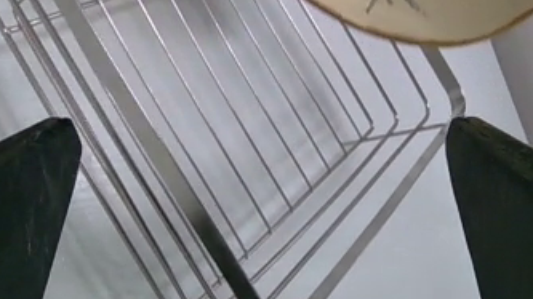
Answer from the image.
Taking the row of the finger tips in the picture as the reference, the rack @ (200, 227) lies below it.
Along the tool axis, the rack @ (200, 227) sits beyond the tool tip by 4.3 cm.
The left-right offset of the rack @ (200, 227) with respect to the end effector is 3.3 cm to the left.
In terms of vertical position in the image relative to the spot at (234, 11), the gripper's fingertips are further down.
